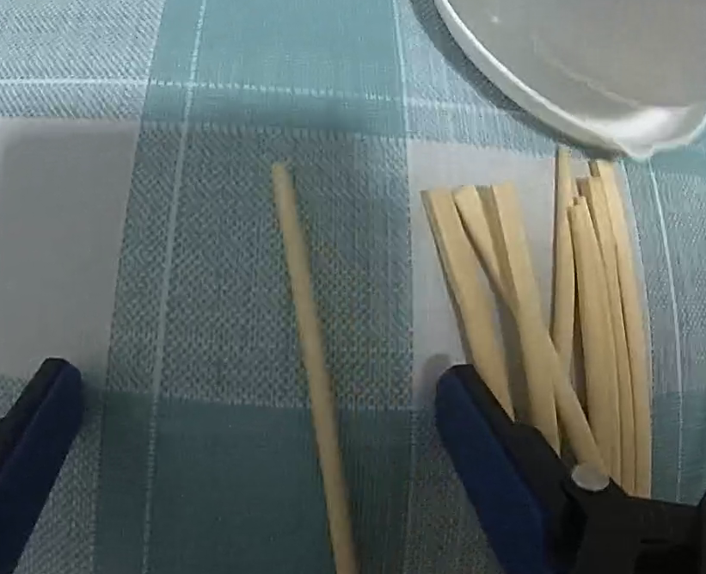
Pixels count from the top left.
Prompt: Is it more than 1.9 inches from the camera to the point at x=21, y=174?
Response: yep

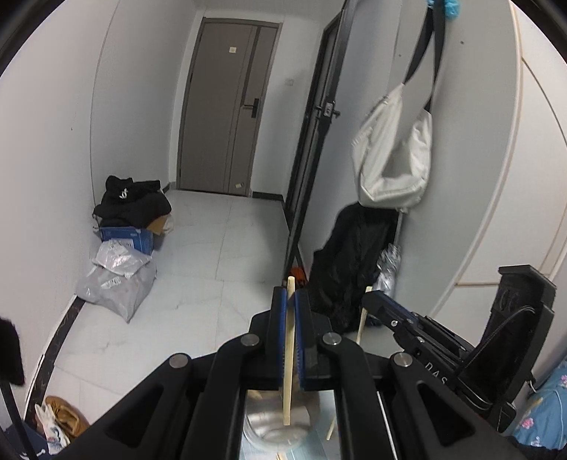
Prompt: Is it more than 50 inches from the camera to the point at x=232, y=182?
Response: yep

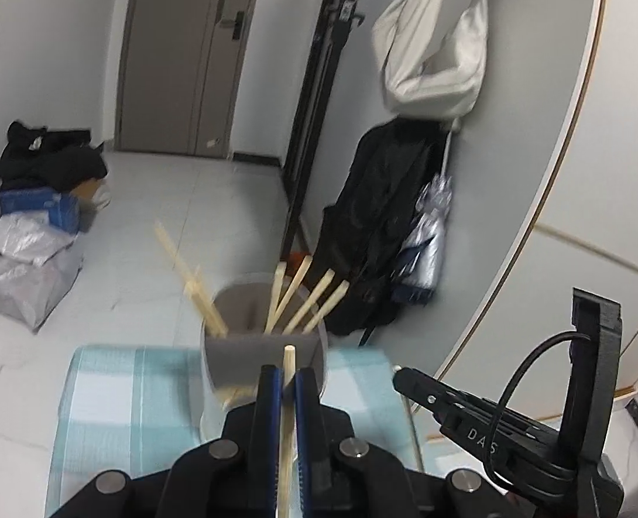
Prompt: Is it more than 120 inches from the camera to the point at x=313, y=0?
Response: nope

